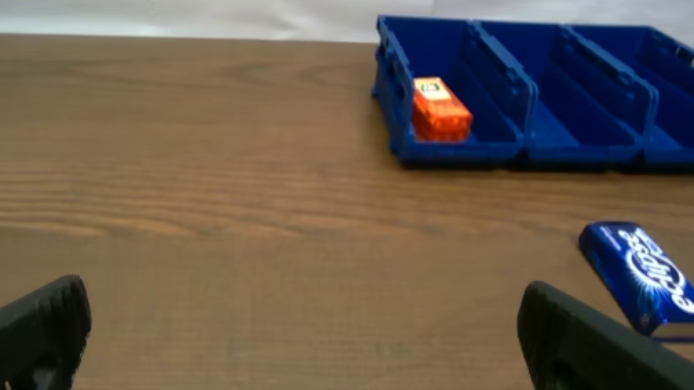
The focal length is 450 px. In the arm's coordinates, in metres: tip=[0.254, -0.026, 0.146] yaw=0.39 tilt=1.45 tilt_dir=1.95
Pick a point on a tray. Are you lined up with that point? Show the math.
Tray: at (580, 148)
Where the gripper would land if it went straight down: below the picture
Offset right in the picture: about 0.228 m
Offset up in the picture: about 0.259 m
Picture right, in the arm's axes = (cos(yaw), sin(yaw)) = (cos(0.39), sin(0.39)) = (0.925, 0.380)
Picture up, in the arm's axes = (-sin(yaw), cos(yaw)) = (-0.380, 0.925)
Move = offset right * picture right + offset up * picture up = 0.228 * (0.925, 0.380) + 0.259 * (-0.380, 0.925) = (0.112, 0.326) m
Target = tip + move = (0.254, -0.026) + (0.112, 0.326) = (0.366, 0.300) m
Length of the move = sqrt(0.112^2 + 0.326^2) = 0.345 m
Lined up (within 0.02 m)? 0.345 >= 0.02, so no
